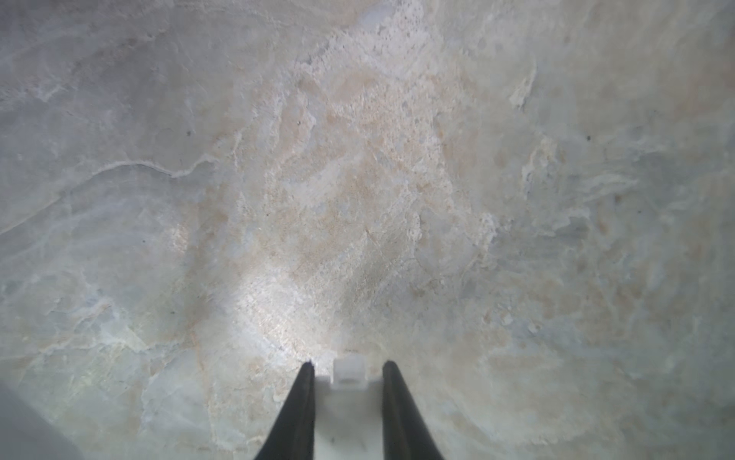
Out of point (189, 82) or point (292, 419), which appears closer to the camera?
point (292, 419)

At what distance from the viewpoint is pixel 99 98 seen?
14.1 cm

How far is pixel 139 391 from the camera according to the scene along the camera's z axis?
0.15m

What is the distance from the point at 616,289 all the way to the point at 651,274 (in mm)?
21

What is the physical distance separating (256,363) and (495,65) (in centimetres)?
20.8

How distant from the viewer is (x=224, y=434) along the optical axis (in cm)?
15.5

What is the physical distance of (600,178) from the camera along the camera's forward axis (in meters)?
0.15

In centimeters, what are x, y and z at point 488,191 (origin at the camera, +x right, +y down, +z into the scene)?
(8.0, -2.1, 14.6)

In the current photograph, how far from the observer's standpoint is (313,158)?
144 millimetres

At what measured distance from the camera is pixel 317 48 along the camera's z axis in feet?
0.46

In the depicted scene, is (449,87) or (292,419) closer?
(292,419)

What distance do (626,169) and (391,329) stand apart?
0.520 feet

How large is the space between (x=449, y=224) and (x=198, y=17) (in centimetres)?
17.3

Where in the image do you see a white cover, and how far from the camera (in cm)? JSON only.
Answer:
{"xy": [348, 414], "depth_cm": 9.2}

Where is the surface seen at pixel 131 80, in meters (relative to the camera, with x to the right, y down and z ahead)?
(-0.118, -0.077, 0.140)

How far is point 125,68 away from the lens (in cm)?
14.0

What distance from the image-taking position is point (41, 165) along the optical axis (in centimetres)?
14.3
